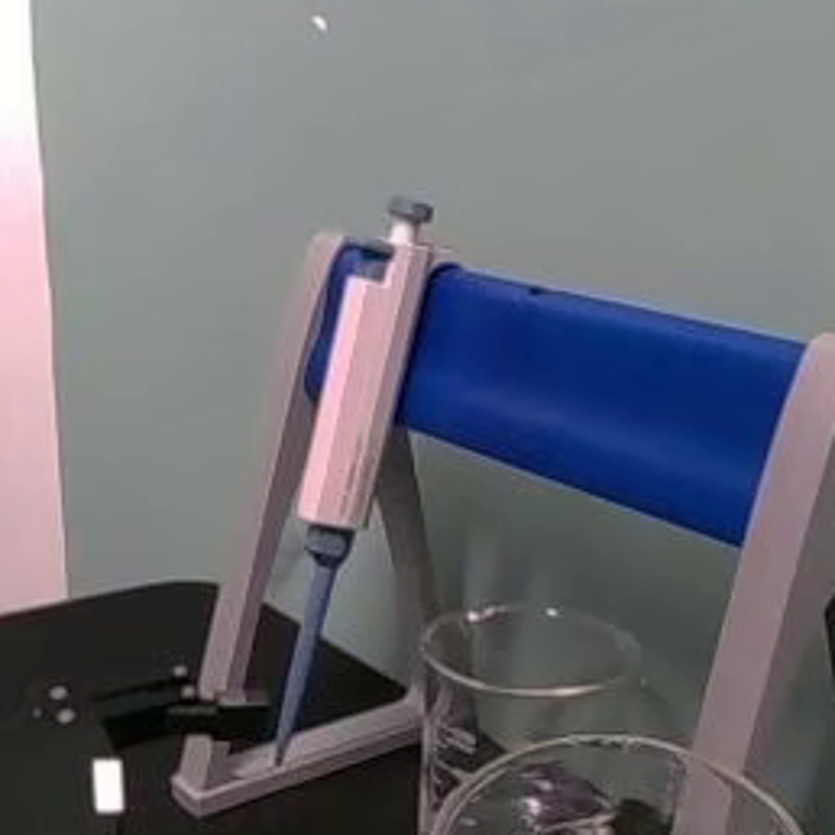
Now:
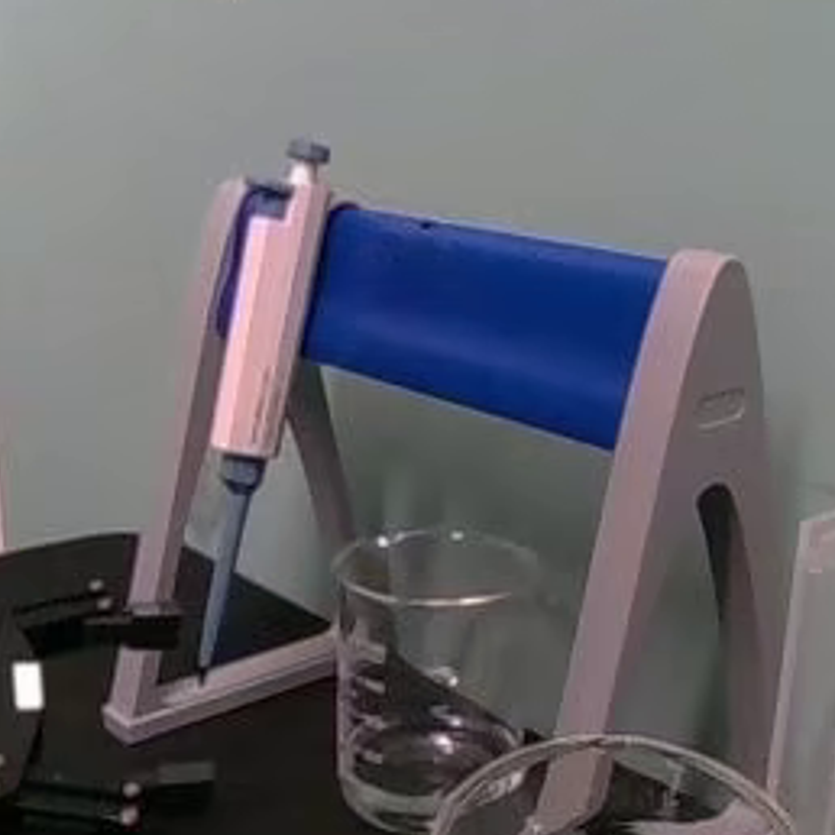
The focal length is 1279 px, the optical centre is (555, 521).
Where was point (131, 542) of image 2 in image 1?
[208, 593]
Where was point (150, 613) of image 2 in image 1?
[236, 702]
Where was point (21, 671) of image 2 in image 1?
[100, 769]
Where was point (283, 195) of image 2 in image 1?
[383, 256]
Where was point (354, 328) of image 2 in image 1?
[455, 398]
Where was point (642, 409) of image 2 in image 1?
[776, 498]
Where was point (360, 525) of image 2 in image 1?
[444, 597]
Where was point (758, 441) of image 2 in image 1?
out of view
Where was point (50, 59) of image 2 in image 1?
[134, 98]
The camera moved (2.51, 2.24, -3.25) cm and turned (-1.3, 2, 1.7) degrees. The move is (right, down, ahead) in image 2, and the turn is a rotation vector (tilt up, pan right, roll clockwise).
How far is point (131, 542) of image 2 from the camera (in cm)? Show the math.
Match in image 1: (208, 593)
Lens distortion: small
Without the rotation = (208, 593) rotated by (1.3, -2, -1.7) degrees = (162, 576)
Parallax in y = 576 - 542 = 34 px
Pixels from centre = 576 - 521 = 55 px
Depth = (focal length * move down - pixels from centre * move ahead) / parallax = (1279 * 2.24 - 55 * (-3.25)) / 34 = (2864.96 - (-178.75)) / 34 = 3043.71 / 34 = 89.5 cm
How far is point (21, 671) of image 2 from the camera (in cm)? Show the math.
Match in image 1: (100, 769)
Lens distortion: small
Without the rotation = (100, 769) rotated by (1.3, -2, -1.7) degrees = (58, 756)
Parallax in y = 756 - 671 = 85 px
Pixels from centre = 756 - 521 = 235 px
Depth = (focal length * move down - pixels from centre * move ahead) / parallax = (1279 * 2.24 - 235 * (-3.25)) / 85 = (2864.96 - (-763.75)) / 85 = 3628.71 / 85 = 42.7 cm
